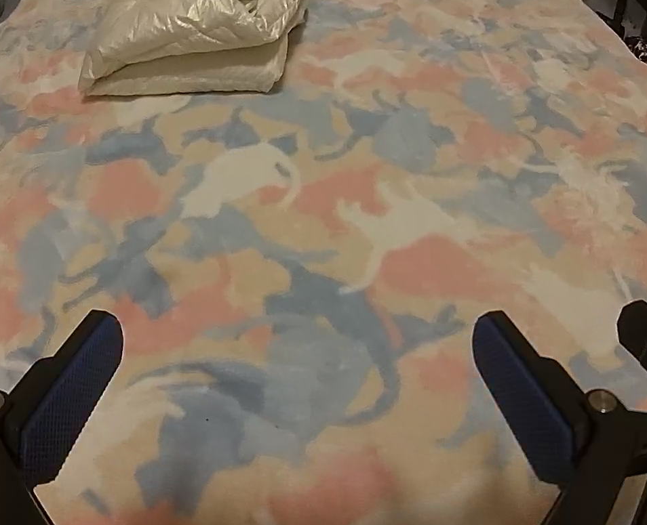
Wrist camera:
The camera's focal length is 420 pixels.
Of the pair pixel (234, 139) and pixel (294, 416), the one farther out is pixel (234, 139).
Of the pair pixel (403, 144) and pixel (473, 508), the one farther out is pixel (403, 144).
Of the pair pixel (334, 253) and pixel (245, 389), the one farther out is pixel (334, 253).
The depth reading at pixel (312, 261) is 0.46 metres.
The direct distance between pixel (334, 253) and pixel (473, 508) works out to 0.31 metres.
